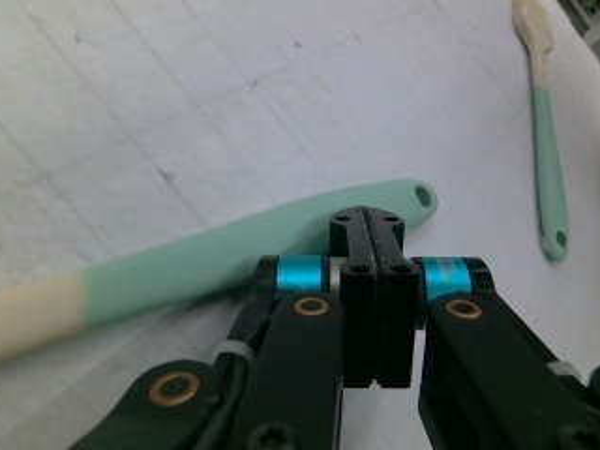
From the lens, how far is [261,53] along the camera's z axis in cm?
12.4

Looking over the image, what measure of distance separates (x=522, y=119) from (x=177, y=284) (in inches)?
7.69

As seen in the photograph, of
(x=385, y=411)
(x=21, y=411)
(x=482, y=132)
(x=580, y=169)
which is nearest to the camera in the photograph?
(x=21, y=411)

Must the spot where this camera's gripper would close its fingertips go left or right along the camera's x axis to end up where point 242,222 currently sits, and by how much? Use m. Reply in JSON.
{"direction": "left", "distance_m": 0.030}

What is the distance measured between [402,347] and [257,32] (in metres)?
0.10

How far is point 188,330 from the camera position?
85 mm

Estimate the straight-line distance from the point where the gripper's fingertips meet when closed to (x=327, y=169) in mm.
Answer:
26

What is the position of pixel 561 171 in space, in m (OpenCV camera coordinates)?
(0.126, -0.026, 0.188)

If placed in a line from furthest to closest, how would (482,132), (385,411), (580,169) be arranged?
(580,169)
(482,132)
(385,411)

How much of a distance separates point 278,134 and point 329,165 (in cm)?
1.8

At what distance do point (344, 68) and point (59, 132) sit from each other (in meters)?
0.09

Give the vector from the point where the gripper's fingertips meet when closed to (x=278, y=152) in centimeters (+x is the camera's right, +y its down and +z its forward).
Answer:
(-2.2, -2.7, 0.1)

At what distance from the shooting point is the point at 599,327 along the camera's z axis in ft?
0.55

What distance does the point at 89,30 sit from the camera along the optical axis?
98mm

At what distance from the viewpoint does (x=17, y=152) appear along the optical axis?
8.1 cm

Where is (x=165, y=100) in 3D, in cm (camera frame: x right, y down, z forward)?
(-3.3, -3.1, 10.2)

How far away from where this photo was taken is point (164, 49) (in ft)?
0.35

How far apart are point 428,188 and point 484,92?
91 millimetres

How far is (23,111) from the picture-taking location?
3.31 inches

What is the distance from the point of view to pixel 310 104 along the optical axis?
12.7cm

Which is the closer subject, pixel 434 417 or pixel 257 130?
pixel 434 417

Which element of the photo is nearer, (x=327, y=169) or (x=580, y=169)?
(x=327, y=169)

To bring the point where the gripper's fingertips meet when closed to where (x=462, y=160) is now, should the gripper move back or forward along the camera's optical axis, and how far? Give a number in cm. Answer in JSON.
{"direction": "forward", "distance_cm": 4.7}

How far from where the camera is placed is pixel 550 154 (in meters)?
0.19

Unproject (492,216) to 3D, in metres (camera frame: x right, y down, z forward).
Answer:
(0.076, -0.003, 0.156)

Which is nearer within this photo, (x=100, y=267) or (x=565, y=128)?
(x=100, y=267)

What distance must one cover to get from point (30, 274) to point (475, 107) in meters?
0.18
